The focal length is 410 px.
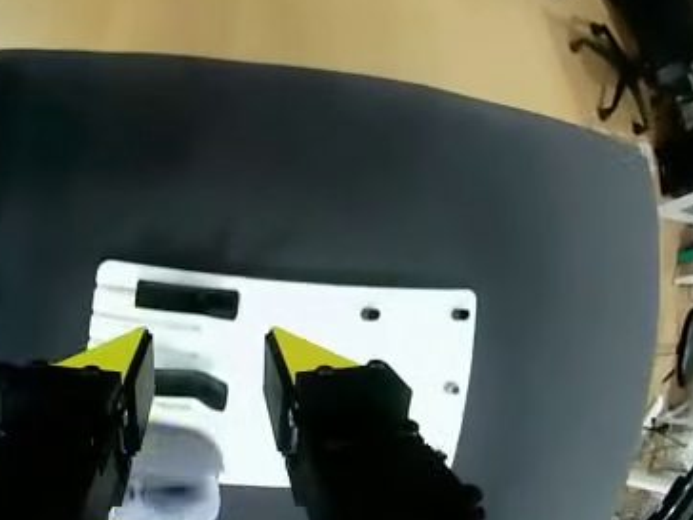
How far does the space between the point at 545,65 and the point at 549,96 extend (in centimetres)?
15.4

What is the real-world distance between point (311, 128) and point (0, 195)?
0.262 m

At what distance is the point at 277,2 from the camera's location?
44.72 inches

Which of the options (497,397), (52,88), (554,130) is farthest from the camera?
(554,130)

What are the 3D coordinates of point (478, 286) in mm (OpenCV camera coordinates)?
(117, 26, 341)

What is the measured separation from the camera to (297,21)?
3.771 ft

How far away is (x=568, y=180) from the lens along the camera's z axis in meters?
0.393

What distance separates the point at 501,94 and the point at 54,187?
58.15 inches

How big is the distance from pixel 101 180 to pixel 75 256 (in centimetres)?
6.3

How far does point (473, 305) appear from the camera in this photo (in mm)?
332

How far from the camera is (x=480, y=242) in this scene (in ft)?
1.135

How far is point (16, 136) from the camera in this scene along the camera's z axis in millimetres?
235

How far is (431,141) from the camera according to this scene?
0.342m

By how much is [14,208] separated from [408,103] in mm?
347

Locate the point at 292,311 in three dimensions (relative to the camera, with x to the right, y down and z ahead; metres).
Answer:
(-0.037, 0.037, 0.285)

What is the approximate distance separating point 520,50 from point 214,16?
1230mm

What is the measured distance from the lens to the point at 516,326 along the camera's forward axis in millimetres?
351

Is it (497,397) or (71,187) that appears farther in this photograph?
(497,397)

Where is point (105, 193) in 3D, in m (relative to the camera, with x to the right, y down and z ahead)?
(-0.177, -0.046, 0.258)

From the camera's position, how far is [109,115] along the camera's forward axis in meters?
0.263

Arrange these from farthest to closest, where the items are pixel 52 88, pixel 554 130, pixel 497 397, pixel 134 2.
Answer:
pixel 134 2 → pixel 554 130 → pixel 497 397 → pixel 52 88

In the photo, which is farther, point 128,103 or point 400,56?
point 400,56

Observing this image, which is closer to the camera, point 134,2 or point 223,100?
point 223,100
